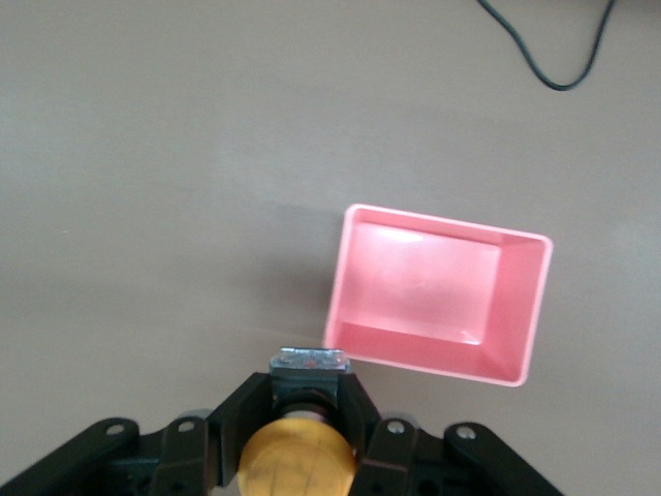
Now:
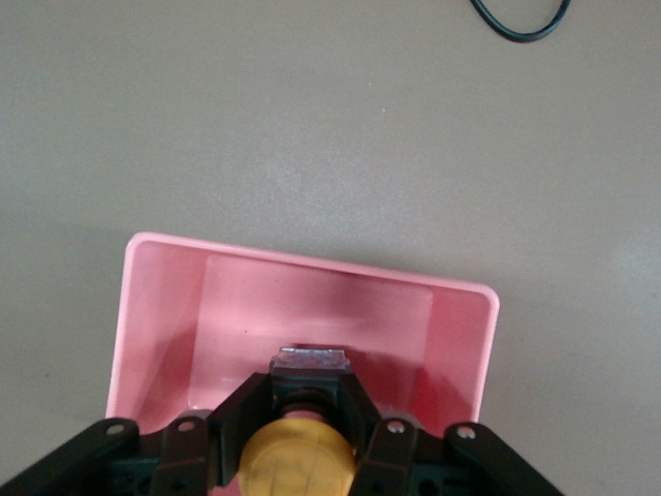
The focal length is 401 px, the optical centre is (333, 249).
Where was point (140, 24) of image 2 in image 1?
[316, 74]
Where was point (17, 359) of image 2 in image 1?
[229, 287]
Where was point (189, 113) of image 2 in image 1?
[346, 131]
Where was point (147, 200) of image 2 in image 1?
[317, 187]
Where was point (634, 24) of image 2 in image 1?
[633, 80]
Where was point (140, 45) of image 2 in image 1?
[315, 87]
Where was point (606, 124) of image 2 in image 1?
[614, 144]
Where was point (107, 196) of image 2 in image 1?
[291, 184]
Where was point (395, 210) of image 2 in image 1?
[476, 196]
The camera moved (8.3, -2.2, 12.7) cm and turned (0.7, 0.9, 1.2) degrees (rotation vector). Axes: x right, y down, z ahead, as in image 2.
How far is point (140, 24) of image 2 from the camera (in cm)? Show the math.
Same point in image 1: (316, 74)
Lens distortion: small
With the camera's turn undone = (316, 74) rotated by (-0.7, -0.9, -1.2) degrees = (306, 80)
Disparity in x = 306 - 140 = 166 px
Pixels from centre = 306 - 333 = -27 px
Depth = (focal length * move right - pixels from centre * move ahead) / disparity = (401 * 8.3 - (-27) * 12.7) / 166 = (3328.3 - (-342.9)) / 166 = 3671.2 / 166 = 22.1 cm
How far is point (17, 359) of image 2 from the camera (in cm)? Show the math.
Same point in image 1: (229, 287)
Lens distortion: small
With the camera's turn undone = (229, 287) rotated by (-0.7, -0.9, -1.2) degrees = (223, 294)
Disparity in x = 223 - 17 = 206 px
Pixels from centre = 223 - 333 = -110 px
Depth = (focal length * move right - pixels from centre * move ahead) / disparity = (401 * 8.3 - (-110) * 12.7) / 206 = (3328.3 - (-1397)) / 206 = 4725.3 / 206 = 22.9 cm
